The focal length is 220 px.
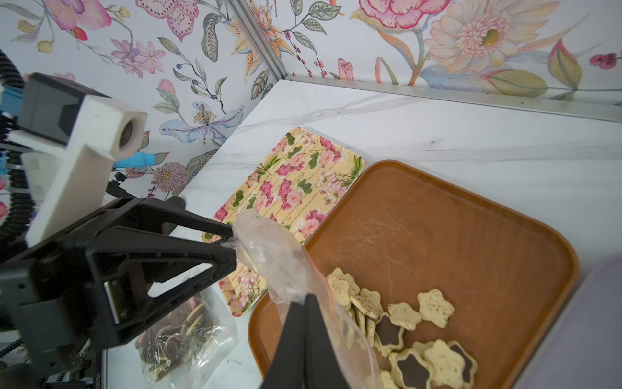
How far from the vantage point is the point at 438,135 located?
12.54 inches

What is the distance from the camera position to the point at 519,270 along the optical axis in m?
0.203

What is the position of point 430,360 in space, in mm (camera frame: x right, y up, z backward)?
(111, -142, -189)

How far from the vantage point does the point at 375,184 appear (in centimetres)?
32.1

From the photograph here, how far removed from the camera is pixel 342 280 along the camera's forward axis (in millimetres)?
246

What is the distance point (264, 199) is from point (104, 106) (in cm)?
31.9

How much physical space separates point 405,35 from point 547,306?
367mm

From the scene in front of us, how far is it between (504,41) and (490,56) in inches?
0.86

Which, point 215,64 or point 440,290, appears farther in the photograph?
point 215,64

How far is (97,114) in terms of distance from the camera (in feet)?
0.362

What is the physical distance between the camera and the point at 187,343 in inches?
12.51

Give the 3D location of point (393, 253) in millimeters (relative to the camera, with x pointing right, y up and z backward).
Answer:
(109, -76, -263)

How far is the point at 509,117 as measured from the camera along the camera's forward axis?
28.3 centimetres

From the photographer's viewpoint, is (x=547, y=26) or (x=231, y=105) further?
(x=231, y=105)

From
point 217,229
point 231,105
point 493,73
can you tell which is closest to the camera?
point 217,229

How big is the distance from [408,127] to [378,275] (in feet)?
0.732

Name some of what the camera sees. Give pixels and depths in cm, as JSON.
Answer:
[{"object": "cookies", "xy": [404, 316], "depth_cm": 21.2}]

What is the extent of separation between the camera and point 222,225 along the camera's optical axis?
17.6cm
